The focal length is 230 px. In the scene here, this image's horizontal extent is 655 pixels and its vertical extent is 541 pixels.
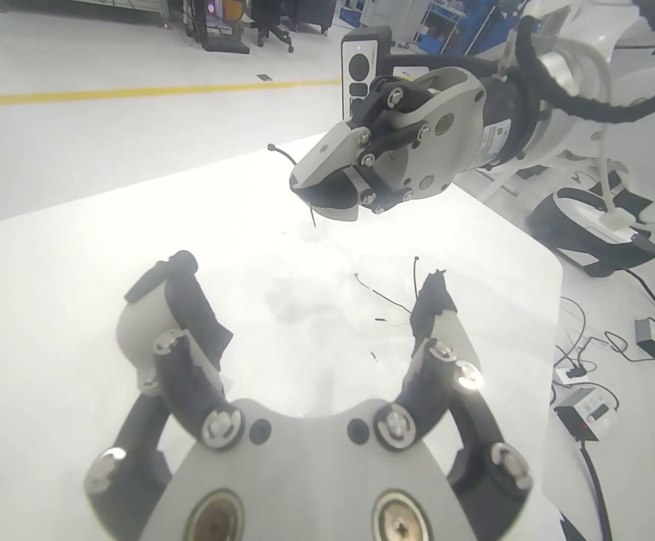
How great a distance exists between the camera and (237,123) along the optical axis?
1.604 meters

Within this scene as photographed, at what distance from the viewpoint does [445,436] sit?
9.50 inches

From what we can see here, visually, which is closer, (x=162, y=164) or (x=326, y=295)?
(x=326, y=295)

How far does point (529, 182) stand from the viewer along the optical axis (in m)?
2.423

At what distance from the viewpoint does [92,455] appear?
171mm

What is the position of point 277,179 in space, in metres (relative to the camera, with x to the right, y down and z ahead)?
(-0.067, -0.159, 0.406)

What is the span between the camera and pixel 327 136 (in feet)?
0.469

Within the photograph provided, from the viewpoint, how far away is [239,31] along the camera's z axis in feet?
7.241

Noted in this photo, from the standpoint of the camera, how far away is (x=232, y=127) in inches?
61.68

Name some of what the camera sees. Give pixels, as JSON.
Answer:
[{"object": "zip tie", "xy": [285, 155]}]

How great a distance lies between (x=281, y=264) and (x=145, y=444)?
9.99 inches

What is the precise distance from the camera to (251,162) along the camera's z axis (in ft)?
1.350

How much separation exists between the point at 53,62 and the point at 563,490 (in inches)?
133.71

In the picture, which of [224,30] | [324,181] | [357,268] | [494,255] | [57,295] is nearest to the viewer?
[324,181]

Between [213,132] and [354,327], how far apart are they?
1681mm

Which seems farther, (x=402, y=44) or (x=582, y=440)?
(x=402, y=44)

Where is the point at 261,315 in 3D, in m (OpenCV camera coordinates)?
(-0.062, 0.055, 0.264)

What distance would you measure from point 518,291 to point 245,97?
86.88 inches
